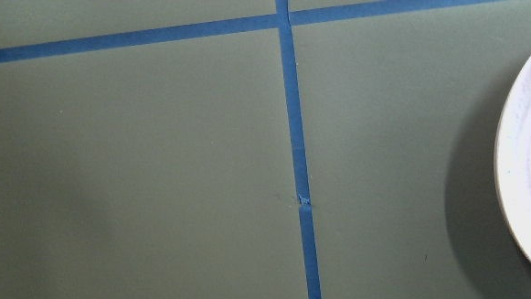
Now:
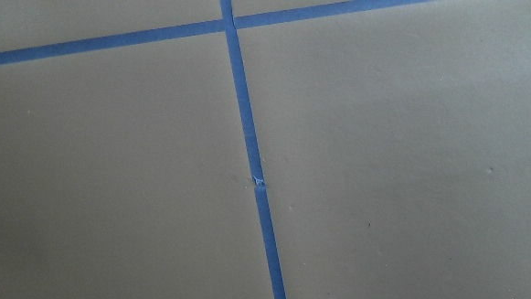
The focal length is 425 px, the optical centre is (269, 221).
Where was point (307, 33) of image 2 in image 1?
[373, 33]
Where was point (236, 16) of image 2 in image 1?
[292, 10]
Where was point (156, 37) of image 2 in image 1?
[201, 33]
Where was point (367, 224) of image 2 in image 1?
[424, 256]
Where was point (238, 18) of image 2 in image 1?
[294, 13]
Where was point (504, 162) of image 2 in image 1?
out of view
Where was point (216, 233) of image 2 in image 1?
[253, 254]
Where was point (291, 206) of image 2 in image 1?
[338, 230]
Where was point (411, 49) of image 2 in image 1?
[495, 56]
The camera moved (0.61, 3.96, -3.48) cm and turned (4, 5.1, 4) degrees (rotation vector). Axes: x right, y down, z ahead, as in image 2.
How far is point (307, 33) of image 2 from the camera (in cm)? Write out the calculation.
Same point in image 1: (373, 33)
Lens distortion: small
With the camera's turn undone = (373, 33) rotated by (-4, -5.1, -4) degrees = (320, 65)
Parallax in y = 65 − 33 = 32 px
Pixels from centre = 65 − 221 = -156 px
Depth = (focal length × move down − pixels from centre × move ahead) ÷ parallax = (425 × 3.96 − (-156) × (-3.48)) ÷ 32 = (1683 − 542.88) ÷ 32 = 1140.12 ÷ 32 = 35.6 cm
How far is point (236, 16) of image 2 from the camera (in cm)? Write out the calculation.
Same point in image 1: (292, 10)
Lens distortion: small
With the camera's turn undone = (292, 10) rotated by (-4, -5.1, -4) degrees = (241, 46)
Parallax in y = 46 − 16 = 30 px
Pixels from centre = 46 − 221 = -175 px
Depth = (focal length × move down − pixels from centre × move ahead) ÷ parallax = (425 × 3.96 − (-175) × (-3.48)) ÷ 30 = (1683 − 609) ÷ 30 = 1074 ÷ 30 = 35.8 cm
